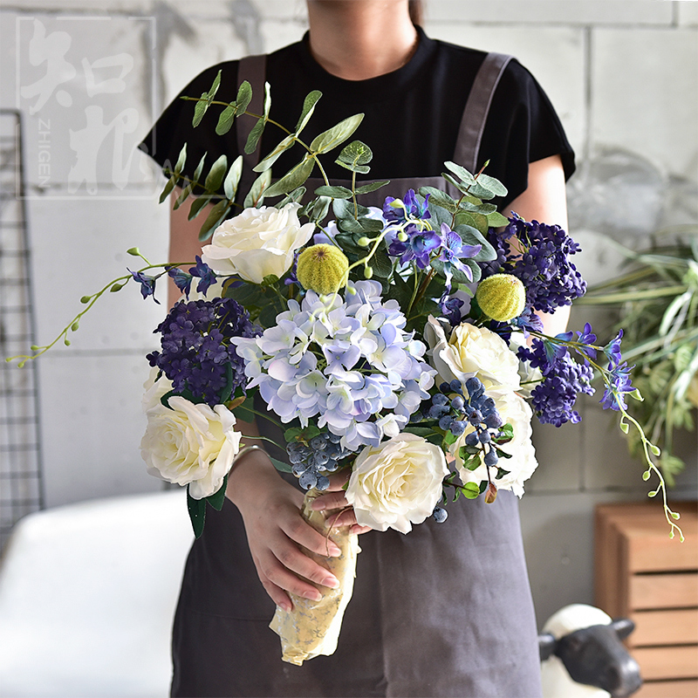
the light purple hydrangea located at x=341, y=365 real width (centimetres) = 16.0
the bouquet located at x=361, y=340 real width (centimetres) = 45.0
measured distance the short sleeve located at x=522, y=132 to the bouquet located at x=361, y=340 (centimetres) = 42.5
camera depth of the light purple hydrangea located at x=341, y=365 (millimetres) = 799
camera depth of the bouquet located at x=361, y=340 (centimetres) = 79.6
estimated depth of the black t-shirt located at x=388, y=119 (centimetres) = 115.4
